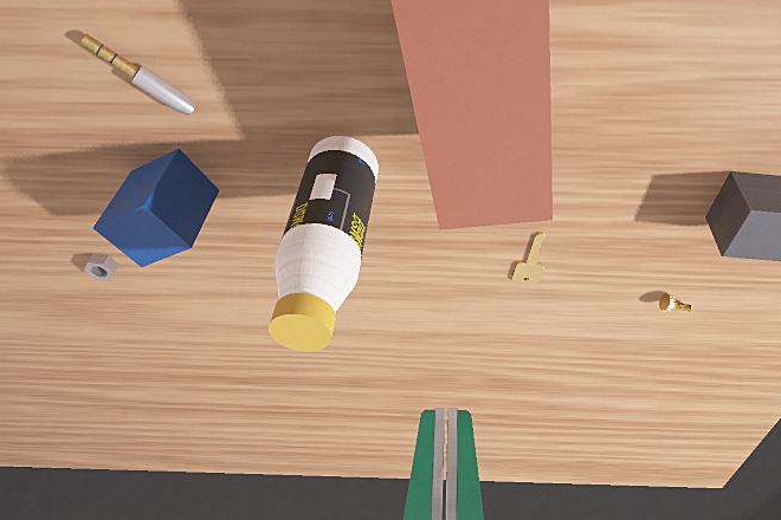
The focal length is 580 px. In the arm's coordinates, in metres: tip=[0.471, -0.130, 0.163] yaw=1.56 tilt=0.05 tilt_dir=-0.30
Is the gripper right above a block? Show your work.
Block: pixel (481, 101)
Going straight down, the gripper lands at: (459, 77)
Error right in the picture ≈ 0.009 m
Error up in the picture ≈ -0.010 m
Picture right, in the arm's axes = (cos(yaw), sin(yaw)) = (cos(1.56), sin(1.56)) = (0.011, 1.000)
Picture up, in the arm's axes = (-sin(yaw), cos(yaw)) = (-1.000, 0.011)
Move = error right × picture right + error up × picture up = 0.009 × (0.011, 1.000) + (-0.010) × (-1.000, 0.011) = (0.010, 0.009) m
New position = tip + move = (0.471, -0.130) + (0.010, 0.009) = (0.481, -0.121) m
Length of the move = √(0.010² + 0.009²) = 0.013 m
Lined up (within 0.02 m)? 0.013 < 0.02, so yes
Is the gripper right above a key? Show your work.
Key: pixel (530, 266)
Going straight down, the gripper lands at: (459, 77)
Error right in the picture ≈ 0.058 m
Error up in the picture ≈ -0.194 m
Picture right, in the arm's axes = (cos(yaw), sin(yaw)) = (cos(1.56), sin(1.56)) = (0.011, 1.000)
Picture up, in the arm's axes = (-sin(yaw), cos(yaw)) = (-1.000, 0.011)
Move = error right × picture right + error up × picture up = 0.058 × (0.011, 1.000) + (-0.194) × (-1.000, 0.011) = (0.195, 0.056) m
New position = tip + move = (0.471, -0.130) + (0.195, 0.056) = (0.666, -0.074) m
Length of the move = √(0.195² + 0.056²) = 0.203 m
Lined up (within 0.02 m)? 0.203 ≥ 0.02, so no
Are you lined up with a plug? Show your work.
Plug: pixel (143, 78)
Going straight down, the gripper lands at: (459, 77)
Error right in the picture ≈ -0.175 m
Error up in the picture ≈ -0.048 m
Picture right, in the arm's axes = (cos(yaw), sin(yaw)) = (cos(1.56), sin(1.56)) = (0.011, 1.000)
Picture up, in the arm's axes = (-sin(yaw), cos(yaw)) = (-1.000, 0.011)
Move = error right × picture right + error up × picture up = -0.175 × (0.011, 1.000) + (-0.048) × (-1.000, 0.011) = (0.046, -0.176) m
New position = tip + move = (0.471, -0.130) + (0.046, -0.176) = (0.517, -0.306) m
Length of the move = √(0.046² + (-0.176)²) = 0.182 m
Lined up (within 0.02 m)? 0.182 ≥ 0.02, so no
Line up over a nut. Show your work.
Nut: pixel (101, 266)
Going straight down, the gripper lands at: (459, 77)
Error right in the picture ≈ -0.266 m
Error up in the picture ≈ -0.204 m
Picture right, in the arm's axes = (cos(yaw), sin(yaw)) = (cos(1.56), sin(1.56)) = (0.011, 1.000)
Picture up, in the arm's axes = (-sin(yaw), cos(yaw)) = (-1.000, 0.011)
Move = error right × picture right + error up × picture up = -0.266 × (0.011, 1.000) + (-0.204) × (-1.000, 0.011) = (0.201, -0.268) m
New position = tip + move = (0.471, -0.130) + (0.201, -0.268) = (0.672, -0.398) m
Length of the move = √(0.201² + (-0.268)²) = 0.335 m
Lined up before the move (within 0.02 m)? 0.335 ≥ 0.02, so no
